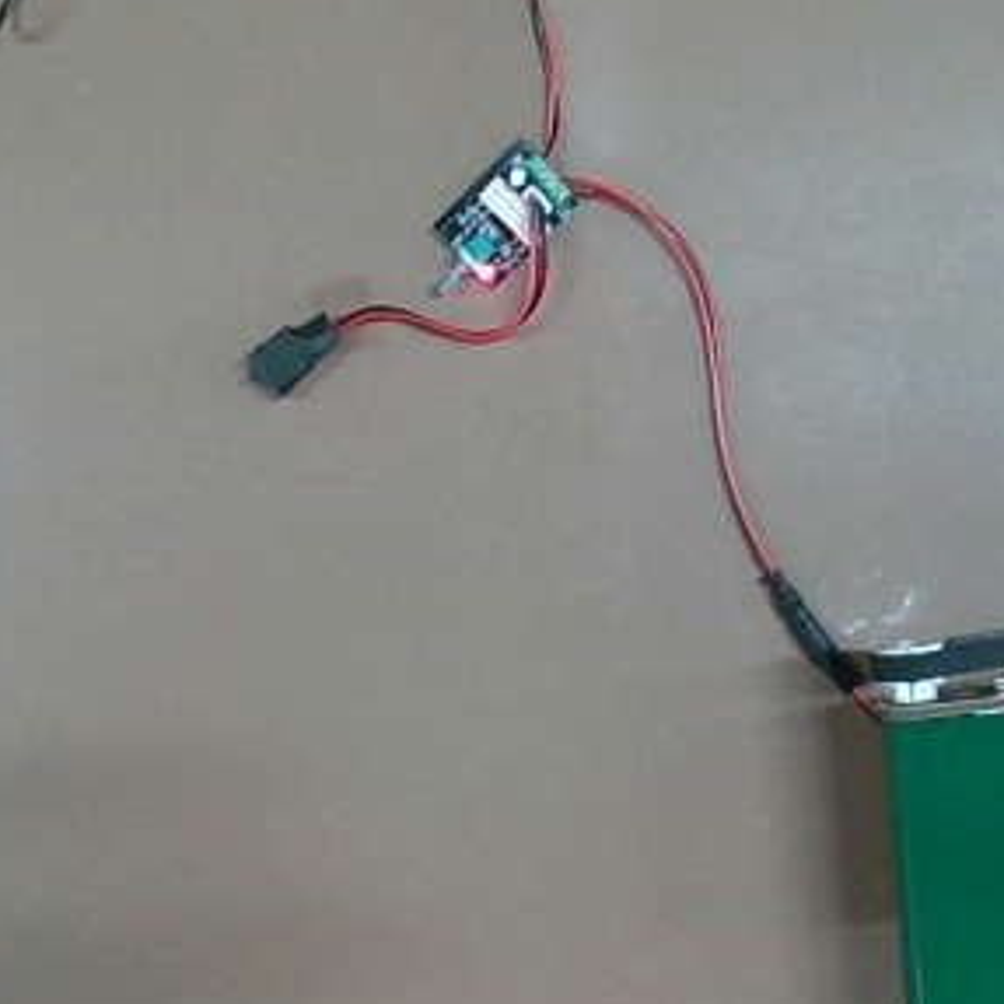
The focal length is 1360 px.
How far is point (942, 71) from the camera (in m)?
0.534
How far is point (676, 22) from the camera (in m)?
0.535
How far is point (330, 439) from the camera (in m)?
0.563
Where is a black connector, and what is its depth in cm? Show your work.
Position in the image: (285, 355)
Opposite edges: (258, 384), (328, 315)
Size in the image = sqrt((328 - 258)**2 + (384 - 315)**2) = 98 px
Real size ~ 4.0 cm
Depth = focal length * real size / size in the image = 1360 * 4.0 / 98 = 55.5 cm
